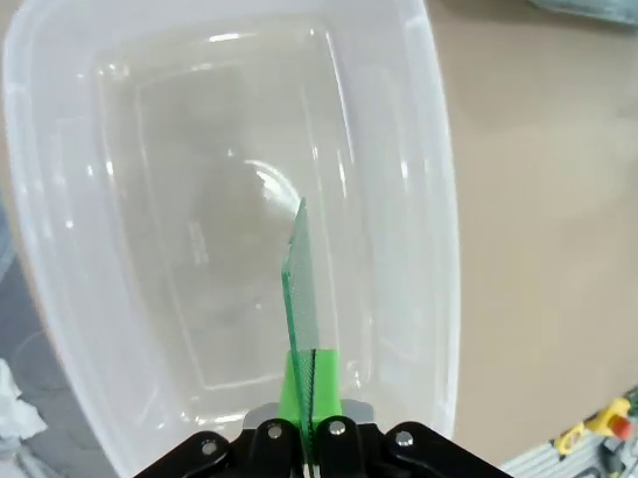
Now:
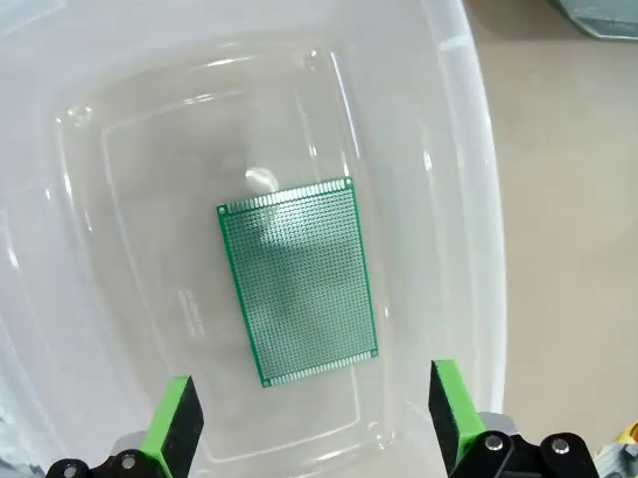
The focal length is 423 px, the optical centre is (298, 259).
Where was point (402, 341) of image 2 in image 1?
[379, 284]
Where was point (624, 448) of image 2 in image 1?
[603, 442]
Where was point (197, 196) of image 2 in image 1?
[211, 144]
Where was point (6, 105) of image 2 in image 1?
[65, 54]
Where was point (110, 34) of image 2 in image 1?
[151, 8]
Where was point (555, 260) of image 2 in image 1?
[522, 228]
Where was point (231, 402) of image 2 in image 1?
[226, 329]
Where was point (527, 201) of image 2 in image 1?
[495, 171]
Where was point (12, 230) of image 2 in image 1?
[59, 153]
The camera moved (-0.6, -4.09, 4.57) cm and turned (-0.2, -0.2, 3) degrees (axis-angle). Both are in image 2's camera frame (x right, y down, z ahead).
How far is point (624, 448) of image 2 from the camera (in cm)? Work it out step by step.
Same point in image 1: (603, 442)
Lens distortion: too large to triangulate
Estimated depth ≈ 62.3 cm
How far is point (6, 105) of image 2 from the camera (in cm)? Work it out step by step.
Same point in image 1: (65, 54)
Lens distortion: too large to triangulate
Estimated depth ≈ 15.2 cm
